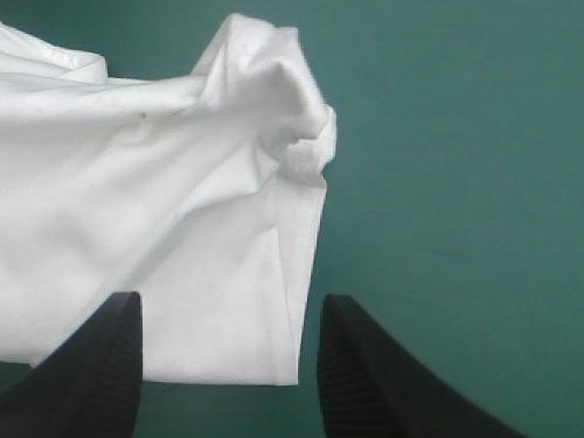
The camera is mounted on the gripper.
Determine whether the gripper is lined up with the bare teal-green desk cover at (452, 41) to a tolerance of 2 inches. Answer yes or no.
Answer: no
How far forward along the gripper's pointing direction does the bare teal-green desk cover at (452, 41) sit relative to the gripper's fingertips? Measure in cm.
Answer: ~16.6 centimetres
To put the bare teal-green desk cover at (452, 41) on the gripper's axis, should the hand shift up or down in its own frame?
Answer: up
